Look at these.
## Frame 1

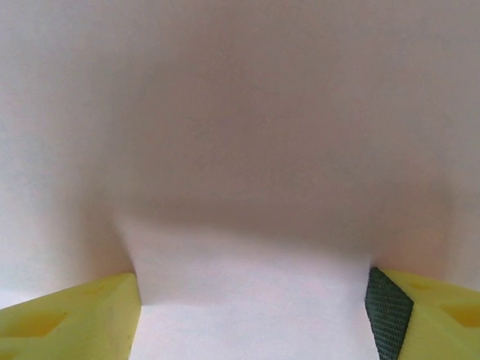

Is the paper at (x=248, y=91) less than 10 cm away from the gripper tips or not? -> yes
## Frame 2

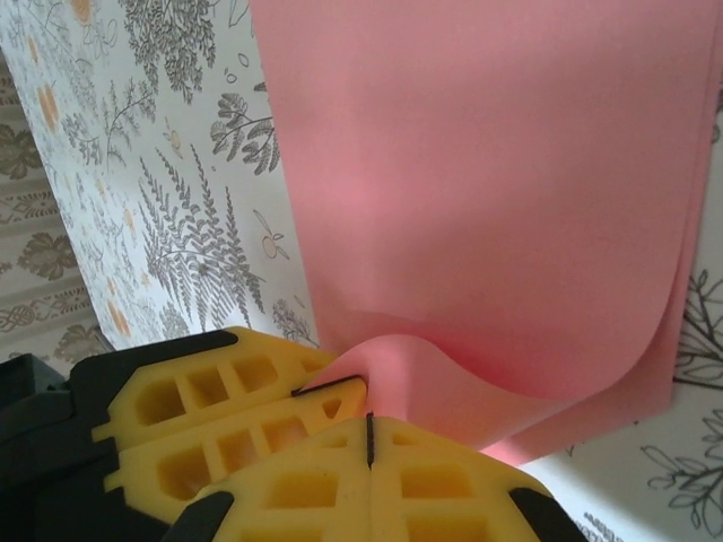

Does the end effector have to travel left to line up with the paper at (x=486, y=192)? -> no
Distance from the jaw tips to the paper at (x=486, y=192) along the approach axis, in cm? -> 1.0 cm
